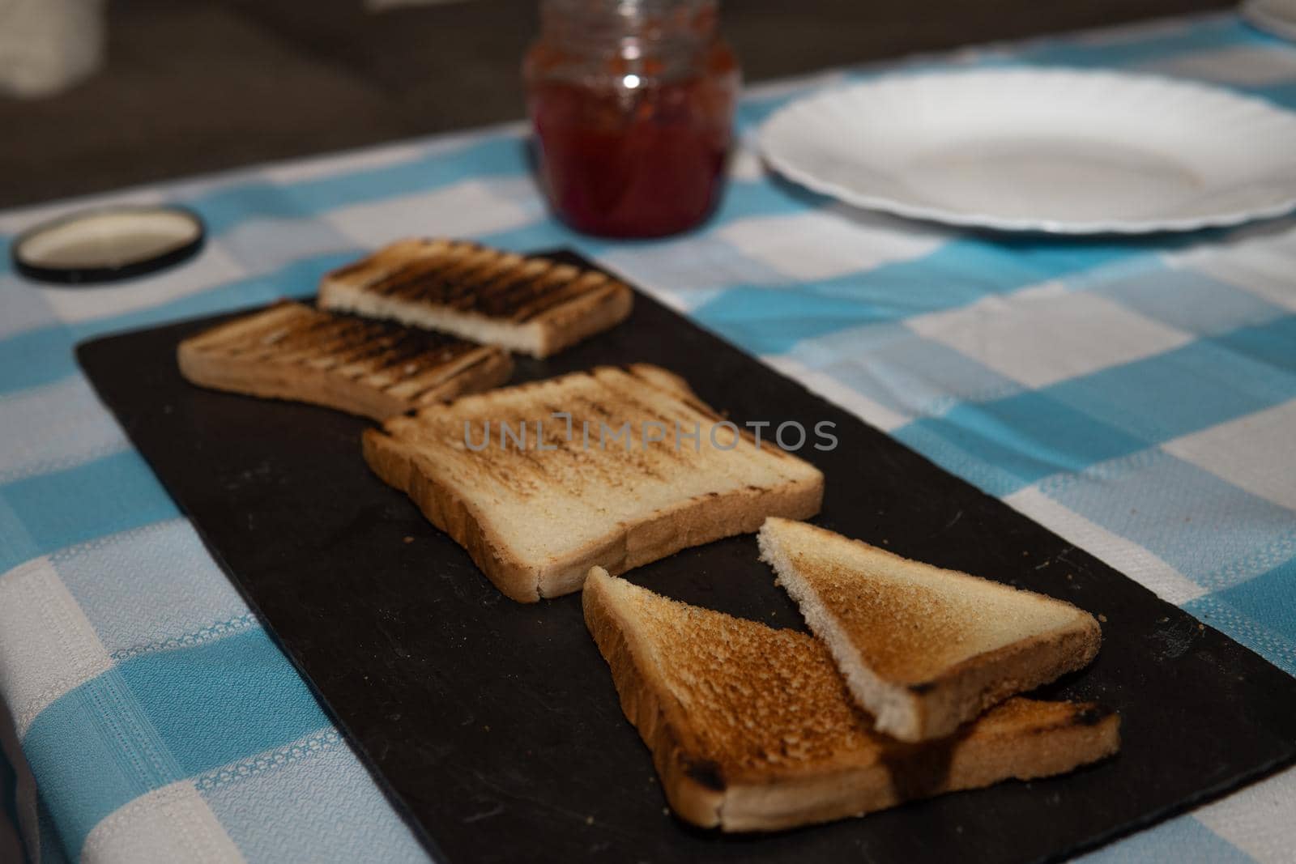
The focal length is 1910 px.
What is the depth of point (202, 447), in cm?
55.8
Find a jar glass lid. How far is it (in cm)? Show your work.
Location: (108, 244)
Opposite edges: (13, 258), (204, 231)
Span in the image = √((204 - 13)² + (258 - 231)²) = 193 px
Real span ≈ 6.9 cm
Distance from the camera = focal length × real span / span in the image = 1910 × 6.9 / 193 = 68.3 cm
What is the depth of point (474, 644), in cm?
47.8
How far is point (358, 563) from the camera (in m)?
0.506
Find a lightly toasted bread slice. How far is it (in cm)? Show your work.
Location: (796, 719)
Opposite edges: (613, 680), (1114, 751)
Span in the image = √((1114 - 613)² + (751 - 680)²) = 506 px
Real span ≈ 11.7 cm
Distance from the camera = focal length × real span / span in the image = 1910 × 11.7 / 506 = 44.2 cm
